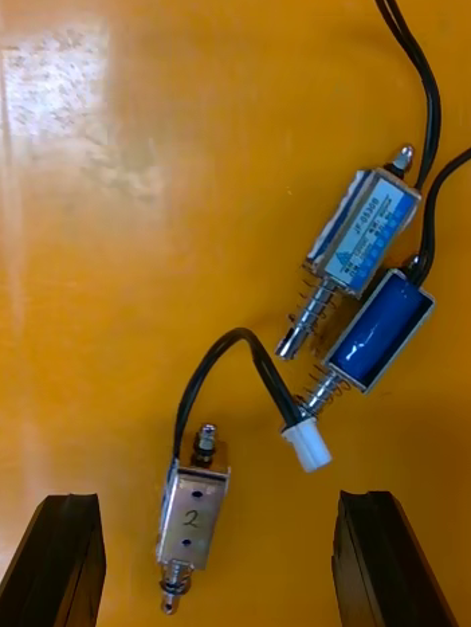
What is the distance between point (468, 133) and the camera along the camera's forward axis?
0.138 m

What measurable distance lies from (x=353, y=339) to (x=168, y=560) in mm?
76

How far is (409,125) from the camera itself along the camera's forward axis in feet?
0.446

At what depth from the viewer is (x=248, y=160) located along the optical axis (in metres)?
0.134

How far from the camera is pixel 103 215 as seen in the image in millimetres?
134

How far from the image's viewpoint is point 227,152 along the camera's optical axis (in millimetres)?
133

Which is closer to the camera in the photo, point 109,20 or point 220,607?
point 109,20

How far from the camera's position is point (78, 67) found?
124 millimetres

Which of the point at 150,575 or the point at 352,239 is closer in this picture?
the point at 352,239

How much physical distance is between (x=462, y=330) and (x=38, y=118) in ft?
0.421

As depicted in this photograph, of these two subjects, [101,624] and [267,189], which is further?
[101,624]

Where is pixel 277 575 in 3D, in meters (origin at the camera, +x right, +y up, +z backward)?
(0.012, -0.078, -0.166)

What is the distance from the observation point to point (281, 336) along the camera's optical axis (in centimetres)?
14.7

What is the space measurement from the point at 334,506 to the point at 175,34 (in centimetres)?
13.9

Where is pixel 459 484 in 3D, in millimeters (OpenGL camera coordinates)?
(67, -51, -164)

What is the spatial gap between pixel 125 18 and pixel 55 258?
0.063m

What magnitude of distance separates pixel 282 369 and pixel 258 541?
54 mm

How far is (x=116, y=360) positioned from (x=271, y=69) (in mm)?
87

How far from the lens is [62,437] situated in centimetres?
14.8

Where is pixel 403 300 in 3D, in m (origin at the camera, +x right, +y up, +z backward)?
(0.042, 0.004, -0.133)

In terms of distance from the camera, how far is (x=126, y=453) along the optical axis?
0.151 metres
